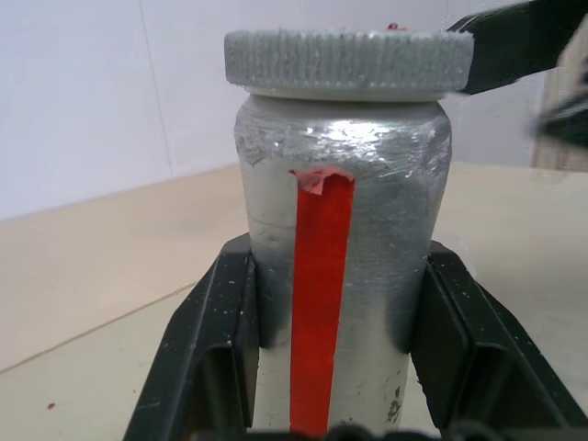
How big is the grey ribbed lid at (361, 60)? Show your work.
Physical span ≈ 4.2 cm
Opposite edges: (225, 59), (470, 62)
Span in the image = √((470 - 225)² + (62 - 59)²) = 245 px
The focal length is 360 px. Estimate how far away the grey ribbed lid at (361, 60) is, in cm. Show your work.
Distance = focal length · physical span / span in the image = 360 · 4.2 / 245 = 6.2 cm
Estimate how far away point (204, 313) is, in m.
0.064
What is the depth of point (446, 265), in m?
0.075
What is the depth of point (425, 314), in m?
0.073
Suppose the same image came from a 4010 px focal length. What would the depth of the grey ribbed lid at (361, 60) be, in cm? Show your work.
Distance = focal length · physical span / span in the image = 4010 · 4.2 / 245 = 68.7 cm
